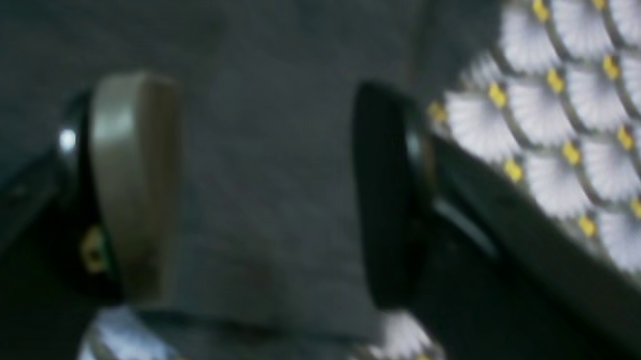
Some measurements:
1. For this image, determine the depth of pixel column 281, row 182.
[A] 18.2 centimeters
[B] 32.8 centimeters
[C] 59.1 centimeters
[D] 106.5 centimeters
A
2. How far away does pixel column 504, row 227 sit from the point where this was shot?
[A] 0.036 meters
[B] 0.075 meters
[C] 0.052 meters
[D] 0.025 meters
B
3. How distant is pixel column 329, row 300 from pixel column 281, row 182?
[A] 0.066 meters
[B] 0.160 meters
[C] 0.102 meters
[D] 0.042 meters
D
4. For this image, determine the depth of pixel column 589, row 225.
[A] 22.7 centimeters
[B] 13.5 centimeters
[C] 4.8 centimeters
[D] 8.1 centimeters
A
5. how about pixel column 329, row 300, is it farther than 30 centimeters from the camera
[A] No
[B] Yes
A
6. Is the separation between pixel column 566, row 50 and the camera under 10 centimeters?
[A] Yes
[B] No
B
